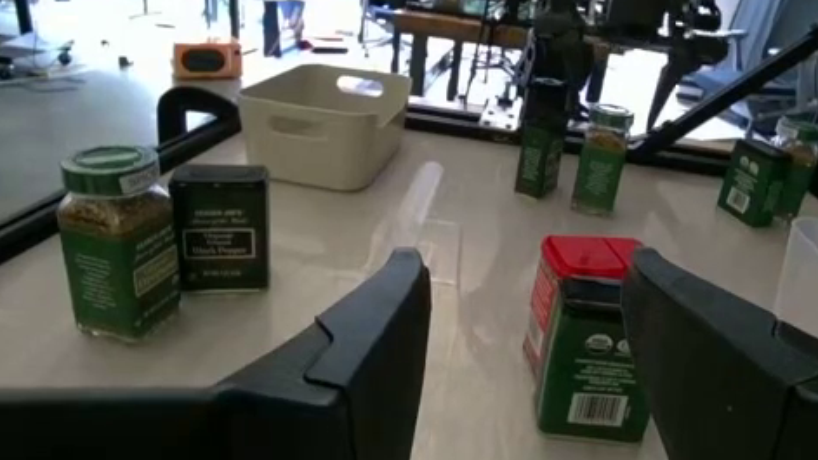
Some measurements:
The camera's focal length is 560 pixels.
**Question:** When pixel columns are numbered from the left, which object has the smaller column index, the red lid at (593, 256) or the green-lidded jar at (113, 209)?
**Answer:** the green-lidded jar

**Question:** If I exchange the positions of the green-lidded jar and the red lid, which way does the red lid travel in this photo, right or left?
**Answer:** left

